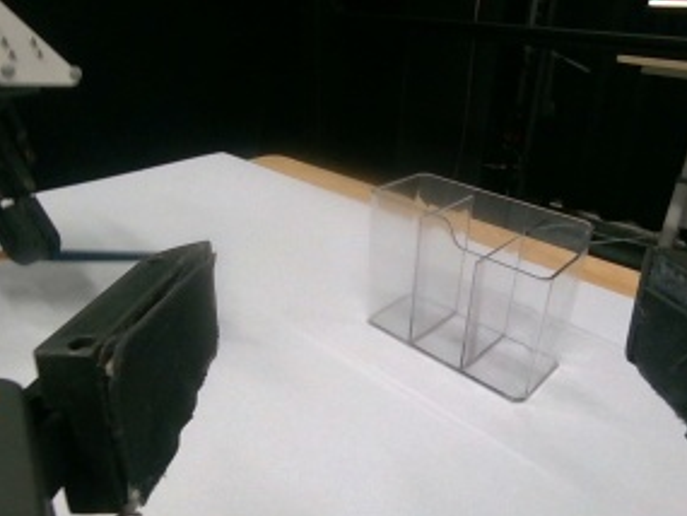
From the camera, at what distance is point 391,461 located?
0.892 ft

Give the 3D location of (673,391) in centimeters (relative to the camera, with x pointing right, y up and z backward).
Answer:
(5.4, -2.2, -8.3)

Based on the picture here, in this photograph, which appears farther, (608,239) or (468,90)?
(608,239)

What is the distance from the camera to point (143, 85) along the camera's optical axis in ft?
4.211

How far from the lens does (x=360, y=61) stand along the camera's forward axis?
5.303 ft

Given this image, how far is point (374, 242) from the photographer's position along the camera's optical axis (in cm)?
35.4

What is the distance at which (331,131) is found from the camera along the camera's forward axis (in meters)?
1.720

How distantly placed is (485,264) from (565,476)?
0.384 feet

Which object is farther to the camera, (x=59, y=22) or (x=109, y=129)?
(x=109, y=129)

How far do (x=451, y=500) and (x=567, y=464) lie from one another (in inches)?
2.71

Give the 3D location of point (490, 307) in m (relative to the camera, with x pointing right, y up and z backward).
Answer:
(0.086, -0.029, -0.301)

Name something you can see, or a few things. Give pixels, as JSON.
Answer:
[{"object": "glossy clear plastic organiser", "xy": [478, 285]}]

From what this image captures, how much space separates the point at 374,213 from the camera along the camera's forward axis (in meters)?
0.345

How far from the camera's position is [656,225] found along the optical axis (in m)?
1.996

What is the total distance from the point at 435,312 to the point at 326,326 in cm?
8.5

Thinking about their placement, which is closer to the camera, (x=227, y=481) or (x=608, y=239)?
(x=227, y=481)

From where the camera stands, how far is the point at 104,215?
54.8cm
